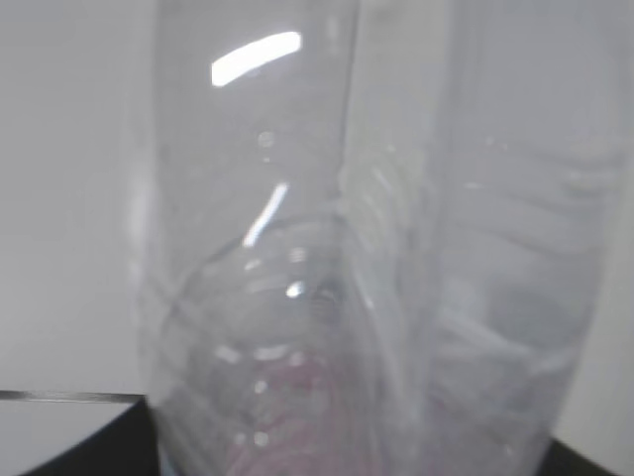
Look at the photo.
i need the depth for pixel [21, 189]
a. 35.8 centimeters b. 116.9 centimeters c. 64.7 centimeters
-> a
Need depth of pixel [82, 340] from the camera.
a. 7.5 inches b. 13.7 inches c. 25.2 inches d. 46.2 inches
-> b
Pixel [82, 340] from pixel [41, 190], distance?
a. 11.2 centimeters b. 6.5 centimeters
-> a
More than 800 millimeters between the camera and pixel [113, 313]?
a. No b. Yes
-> a
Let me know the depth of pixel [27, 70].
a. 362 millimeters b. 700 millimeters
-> a
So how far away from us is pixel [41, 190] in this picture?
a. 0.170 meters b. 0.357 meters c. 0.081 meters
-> b
